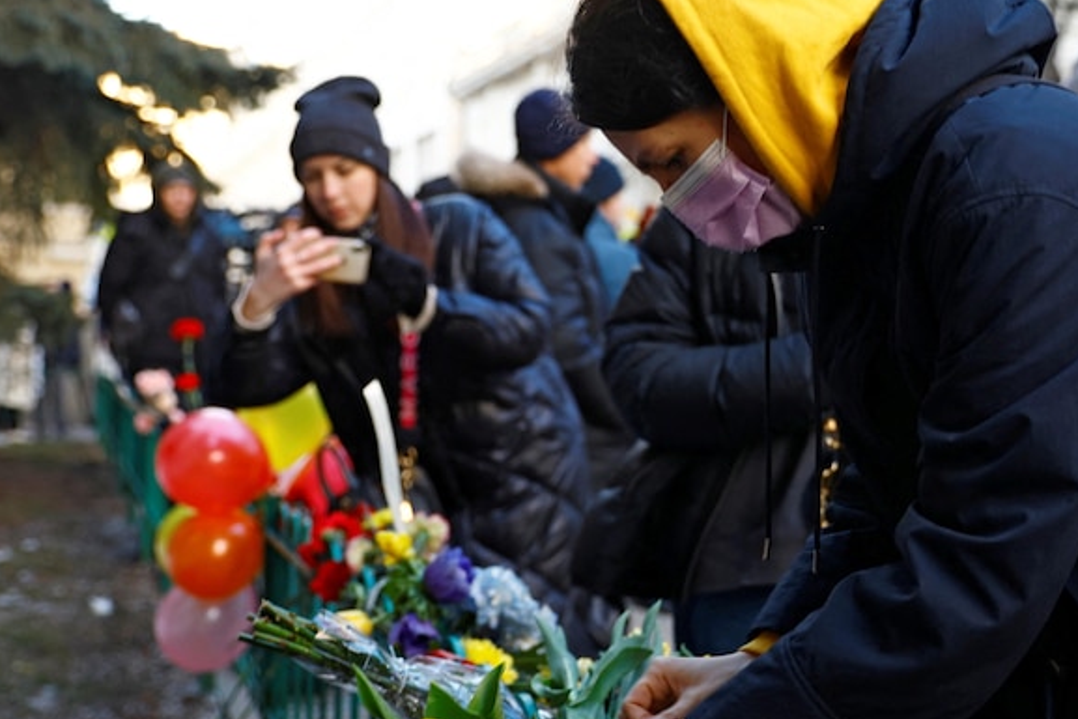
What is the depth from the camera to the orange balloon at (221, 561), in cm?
499.2
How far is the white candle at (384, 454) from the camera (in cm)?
362.5
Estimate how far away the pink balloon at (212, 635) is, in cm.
507.8
